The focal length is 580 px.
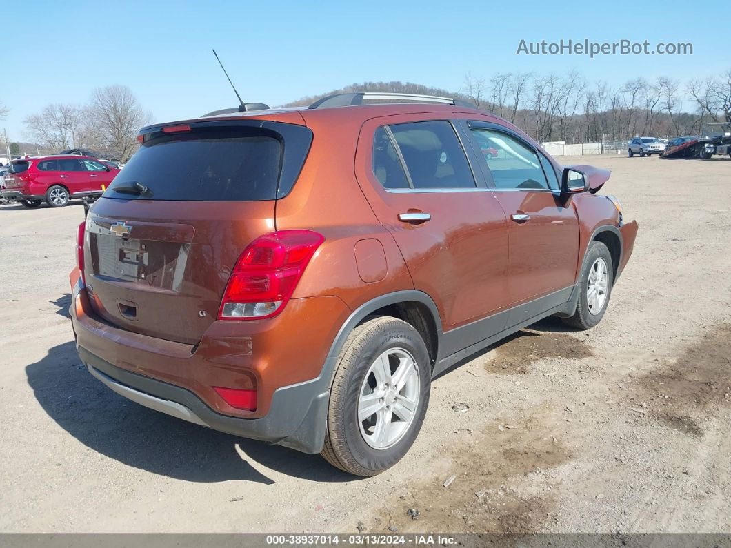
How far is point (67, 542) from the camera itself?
8.71 ft

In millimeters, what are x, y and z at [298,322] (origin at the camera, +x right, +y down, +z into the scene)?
(-300, 215, 2596)

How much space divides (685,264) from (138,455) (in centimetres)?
738

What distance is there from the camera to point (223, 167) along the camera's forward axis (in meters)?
2.86

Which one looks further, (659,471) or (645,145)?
(645,145)

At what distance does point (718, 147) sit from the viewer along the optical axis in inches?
1545

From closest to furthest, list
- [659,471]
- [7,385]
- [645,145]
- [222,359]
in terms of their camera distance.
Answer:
[222,359] < [659,471] < [7,385] < [645,145]

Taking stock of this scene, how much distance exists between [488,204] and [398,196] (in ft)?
2.76

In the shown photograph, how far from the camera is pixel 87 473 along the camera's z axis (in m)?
3.22

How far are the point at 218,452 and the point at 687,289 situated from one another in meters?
5.69

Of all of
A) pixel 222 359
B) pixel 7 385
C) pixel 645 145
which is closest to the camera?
pixel 222 359

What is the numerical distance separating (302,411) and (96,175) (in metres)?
22.2

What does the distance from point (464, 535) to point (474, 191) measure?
2.03 m

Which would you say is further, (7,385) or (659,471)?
(7,385)

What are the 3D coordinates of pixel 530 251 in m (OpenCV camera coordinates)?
(1.19, -0.16, 4.19)

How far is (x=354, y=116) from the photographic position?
317 centimetres

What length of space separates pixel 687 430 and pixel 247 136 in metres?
3.09

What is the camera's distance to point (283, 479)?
3.15 m

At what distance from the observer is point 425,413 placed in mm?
3365

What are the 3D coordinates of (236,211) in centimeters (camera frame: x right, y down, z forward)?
(-58, -29, 264)

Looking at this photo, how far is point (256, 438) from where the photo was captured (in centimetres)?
267

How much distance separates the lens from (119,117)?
2687 inches
